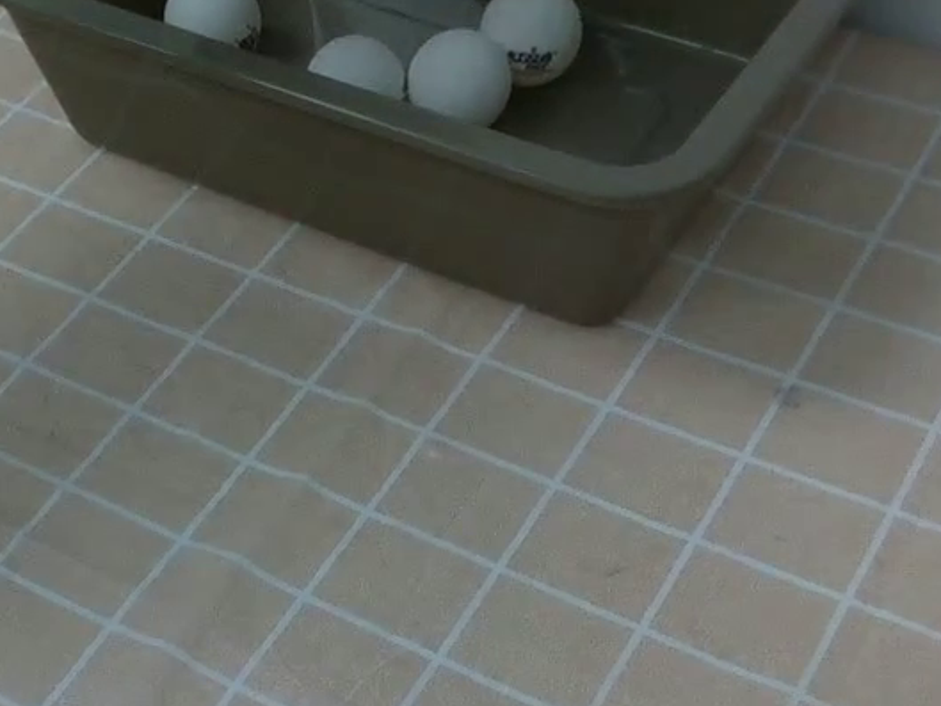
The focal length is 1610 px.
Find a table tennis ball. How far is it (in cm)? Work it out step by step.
Pixel: (461, 73)
Edge pixels: (413, 58), (510, 87)
Apparent size = sqrt((510 - 413)^2 + (87 - 58)^2) = 101 px
Actual size ≈ 3.9 cm
Depth = focal length * actual size / apparent size = 1610 * 3.9 / 101 = 62.2 cm
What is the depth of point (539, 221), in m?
0.523
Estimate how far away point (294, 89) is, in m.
0.526
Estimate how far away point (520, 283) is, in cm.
56.4
